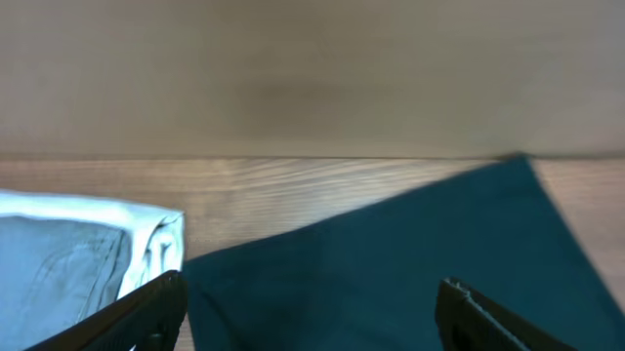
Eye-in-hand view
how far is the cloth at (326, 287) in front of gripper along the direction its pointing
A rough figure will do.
around 20cm
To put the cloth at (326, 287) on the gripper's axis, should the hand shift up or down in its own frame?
down
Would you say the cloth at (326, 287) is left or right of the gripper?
right
